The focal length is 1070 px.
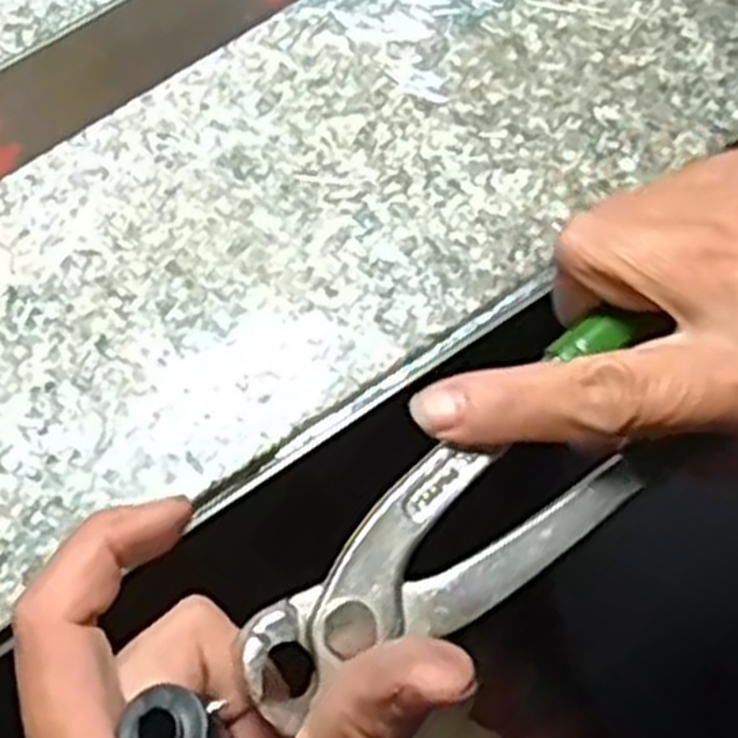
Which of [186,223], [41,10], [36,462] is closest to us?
[36,462]

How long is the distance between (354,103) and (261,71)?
41 millimetres

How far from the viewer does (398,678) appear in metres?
0.21

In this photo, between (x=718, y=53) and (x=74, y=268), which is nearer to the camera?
(x=74, y=268)

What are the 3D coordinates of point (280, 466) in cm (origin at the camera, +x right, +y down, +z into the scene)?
(-2.9, 3.1, 35.6)

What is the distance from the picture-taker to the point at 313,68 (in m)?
0.42

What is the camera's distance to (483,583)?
0.832 feet

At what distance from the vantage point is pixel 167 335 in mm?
368

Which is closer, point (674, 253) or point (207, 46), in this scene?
point (674, 253)

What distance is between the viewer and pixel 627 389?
0.787ft

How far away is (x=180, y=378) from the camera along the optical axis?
361 millimetres

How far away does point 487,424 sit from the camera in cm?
24.6

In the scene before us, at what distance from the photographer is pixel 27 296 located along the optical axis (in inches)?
14.69

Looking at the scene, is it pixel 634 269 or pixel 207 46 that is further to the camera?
pixel 207 46

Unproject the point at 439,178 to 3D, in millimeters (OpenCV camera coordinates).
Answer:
(27, -72, 396)

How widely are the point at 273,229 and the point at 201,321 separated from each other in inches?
1.75

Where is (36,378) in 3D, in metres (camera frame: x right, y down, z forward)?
(-0.113, 0.003, 0.360)

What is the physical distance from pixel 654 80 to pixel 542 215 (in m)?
0.08

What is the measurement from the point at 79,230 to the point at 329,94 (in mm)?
112

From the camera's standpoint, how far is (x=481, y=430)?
246mm

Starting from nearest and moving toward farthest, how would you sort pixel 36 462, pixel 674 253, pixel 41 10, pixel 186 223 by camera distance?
pixel 674 253 → pixel 36 462 → pixel 186 223 → pixel 41 10

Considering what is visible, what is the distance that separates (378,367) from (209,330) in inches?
2.35
